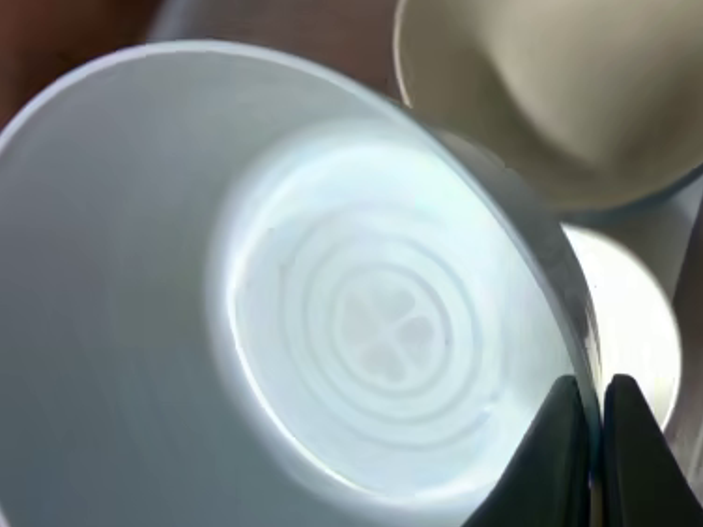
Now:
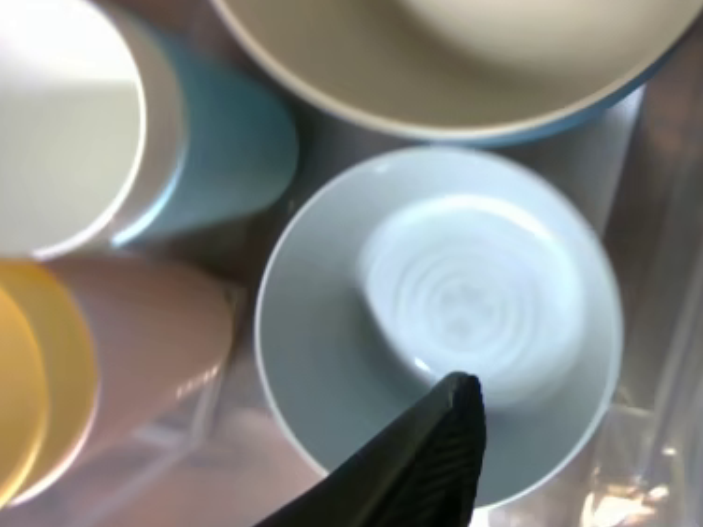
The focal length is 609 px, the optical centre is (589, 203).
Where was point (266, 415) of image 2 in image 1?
hidden
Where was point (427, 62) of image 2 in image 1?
[540, 159]
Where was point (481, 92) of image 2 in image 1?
[579, 181]
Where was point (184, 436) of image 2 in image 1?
hidden
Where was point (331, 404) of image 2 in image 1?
hidden
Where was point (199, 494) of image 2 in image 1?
hidden
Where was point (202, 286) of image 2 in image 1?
hidden
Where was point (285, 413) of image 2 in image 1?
hidden
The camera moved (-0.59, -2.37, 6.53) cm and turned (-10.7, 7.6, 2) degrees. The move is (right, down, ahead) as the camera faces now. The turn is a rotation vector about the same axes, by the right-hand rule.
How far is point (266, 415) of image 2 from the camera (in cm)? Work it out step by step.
Same point in image 1: hidden, so can't triangulate
Depth by eye ≈ 26.7 cm
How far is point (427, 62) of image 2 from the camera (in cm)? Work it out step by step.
Same point in image 1: (540, 159)
Lens distortion: small
Corrected for the turn = (540, 159) rotated by (10.7, -7.6, -2) degrees = (451, 43)
Shift in x = 451 − 427 = 24 px
Pixels from centre = 451 − 589 = -138 px
Depth = (focal length × move right − pixels from centre × move ahead) ÷ shift = (609 × (-0.59) − (-138) × 6.53) ÷ 24 = (-359.31 − (-901.14)) ÷ 24 = 541.83 ÷ 24 = 22.6 cm
